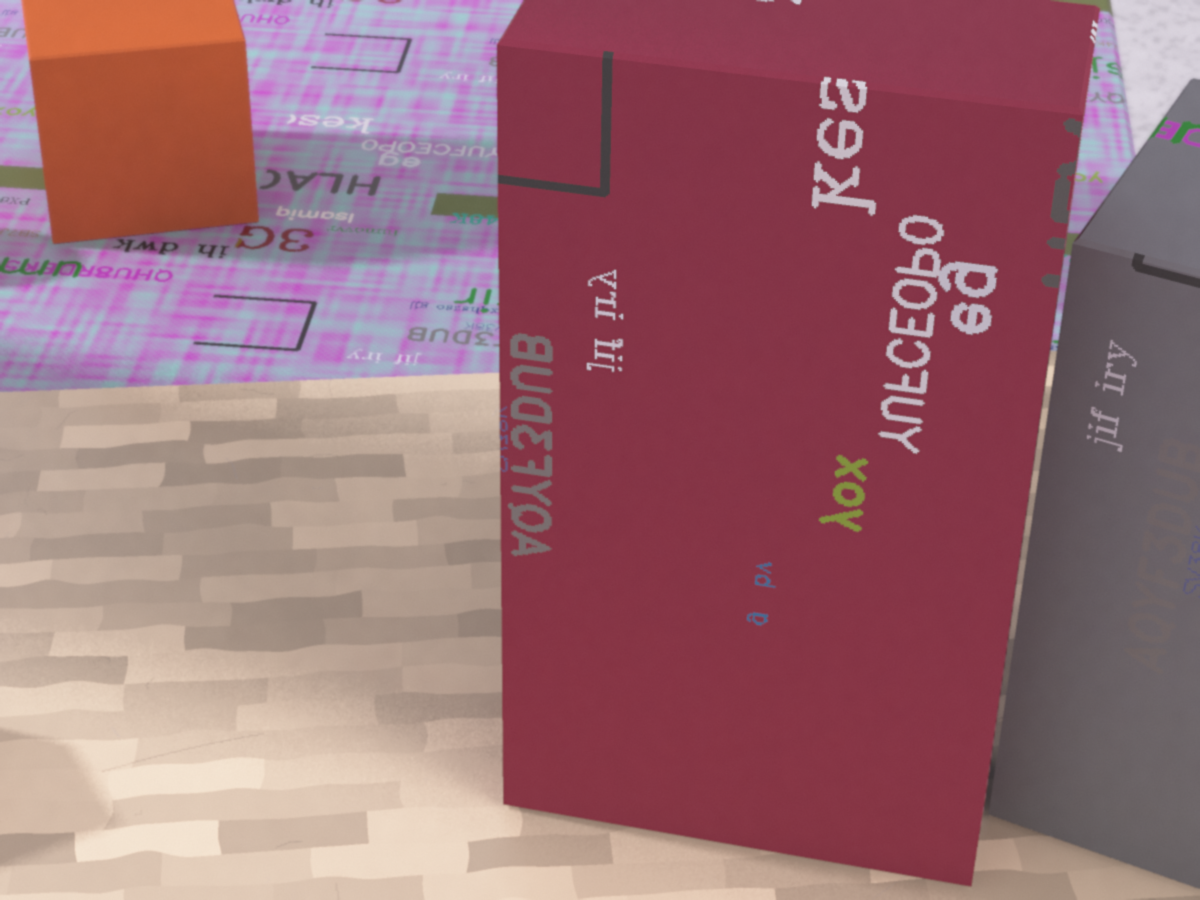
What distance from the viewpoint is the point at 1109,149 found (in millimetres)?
709

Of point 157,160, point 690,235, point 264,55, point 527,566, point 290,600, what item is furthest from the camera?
point 264,55

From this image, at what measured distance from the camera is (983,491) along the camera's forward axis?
1.363ft

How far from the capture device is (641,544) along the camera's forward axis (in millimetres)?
439

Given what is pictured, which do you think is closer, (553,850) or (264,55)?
(553,850)

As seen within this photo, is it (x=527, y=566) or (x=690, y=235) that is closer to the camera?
(x=690, y=235)

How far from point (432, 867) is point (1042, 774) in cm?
11.7

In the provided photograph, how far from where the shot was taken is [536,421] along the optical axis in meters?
0.429

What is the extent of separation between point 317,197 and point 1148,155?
303 millimetres

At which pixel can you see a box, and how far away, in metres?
[774, 406], 0.416 metres

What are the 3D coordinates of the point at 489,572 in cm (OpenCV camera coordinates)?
(-2.4, 2.7, 54.4)

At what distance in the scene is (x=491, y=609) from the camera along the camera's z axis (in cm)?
53.3

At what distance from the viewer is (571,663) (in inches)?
18.05

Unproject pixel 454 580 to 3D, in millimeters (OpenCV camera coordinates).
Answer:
(-32, 28, 541)

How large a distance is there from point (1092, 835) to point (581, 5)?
19.0cm

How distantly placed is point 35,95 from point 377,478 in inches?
5.76

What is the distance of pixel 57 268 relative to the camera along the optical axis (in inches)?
25.49

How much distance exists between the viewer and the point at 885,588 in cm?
43.2
